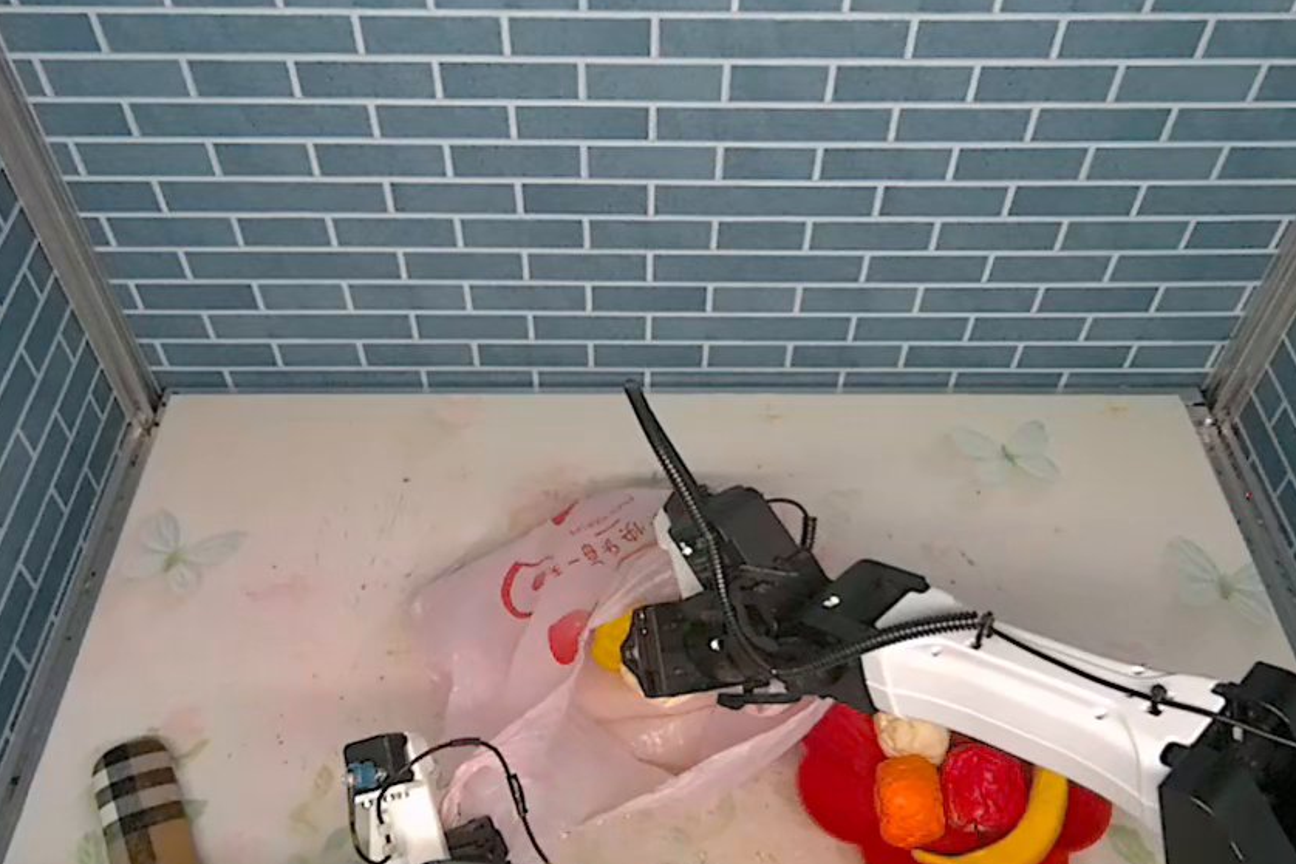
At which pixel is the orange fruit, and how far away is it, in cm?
(907, 784), 88.9 cm
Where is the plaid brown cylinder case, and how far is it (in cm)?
(156, 855), 87.5 cm
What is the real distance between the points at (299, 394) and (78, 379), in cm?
22.3
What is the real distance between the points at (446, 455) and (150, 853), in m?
0.478
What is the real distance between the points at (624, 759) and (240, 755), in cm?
32.7
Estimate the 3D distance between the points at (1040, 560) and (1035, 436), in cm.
17.0
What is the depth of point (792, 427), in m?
1.224
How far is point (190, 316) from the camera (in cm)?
119.3
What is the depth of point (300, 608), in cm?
106.3
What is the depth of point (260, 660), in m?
1.016
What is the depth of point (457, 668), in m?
0.864
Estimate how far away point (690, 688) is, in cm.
80.7
